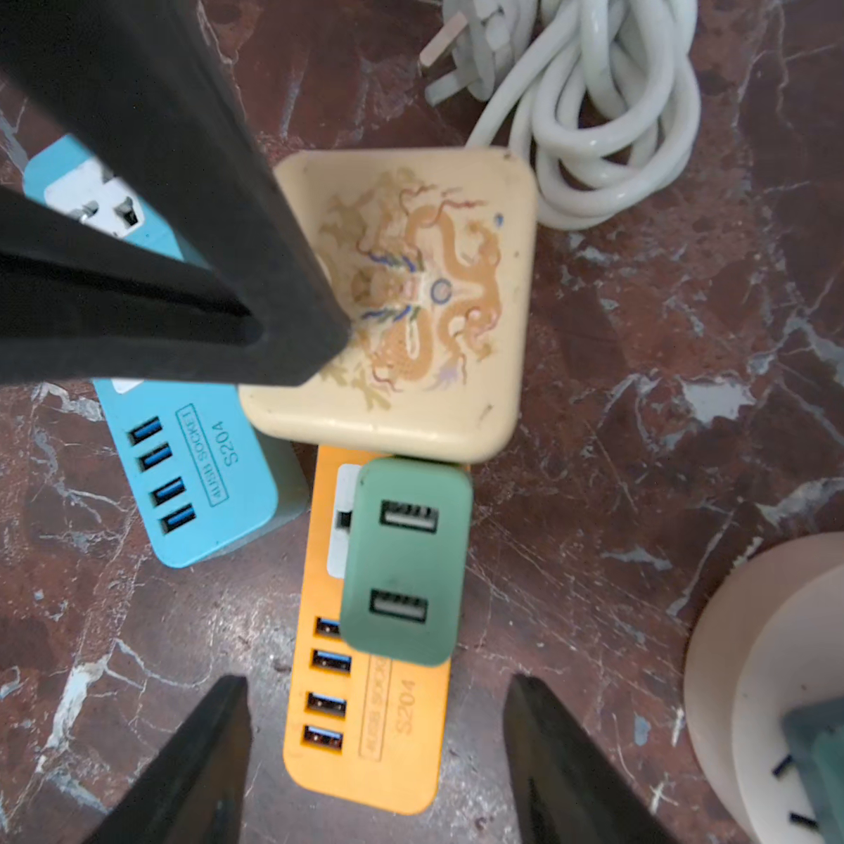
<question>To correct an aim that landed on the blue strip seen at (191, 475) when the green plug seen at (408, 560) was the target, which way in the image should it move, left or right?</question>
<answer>right</answer>
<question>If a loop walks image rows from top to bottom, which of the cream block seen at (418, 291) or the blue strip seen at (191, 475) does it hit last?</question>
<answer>the blue strip</answer>
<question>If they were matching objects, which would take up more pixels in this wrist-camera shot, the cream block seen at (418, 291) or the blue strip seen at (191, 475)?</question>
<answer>the cream block</answer>
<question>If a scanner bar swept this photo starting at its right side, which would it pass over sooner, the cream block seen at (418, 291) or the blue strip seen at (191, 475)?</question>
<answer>the cream block</answer>
